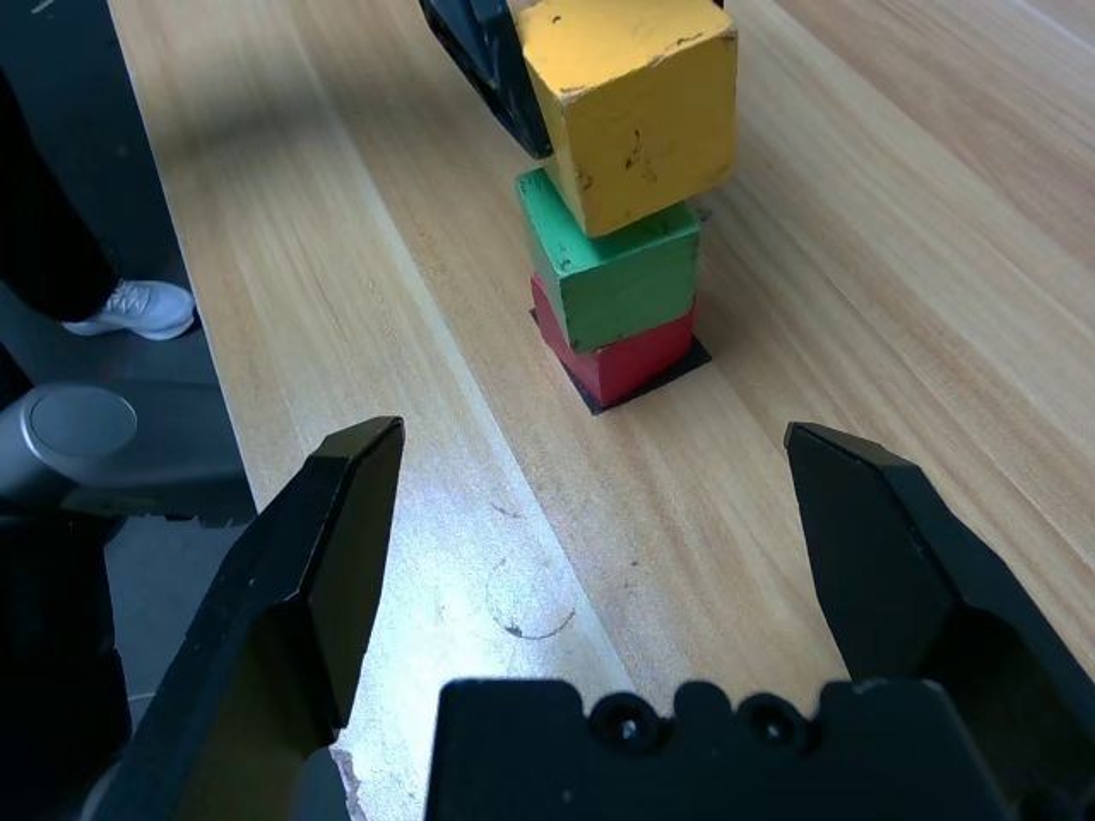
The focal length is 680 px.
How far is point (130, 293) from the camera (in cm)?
124.3
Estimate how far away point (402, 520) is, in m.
0.23
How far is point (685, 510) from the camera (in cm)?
22.1
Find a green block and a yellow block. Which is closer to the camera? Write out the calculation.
Green block: at (621, 283), depth ≈ 18.8 cm
Yellow block: at (633, 76), depth ≈ 14.0 cm
Depths: 14.0 < 18.8
Closer: yellow block
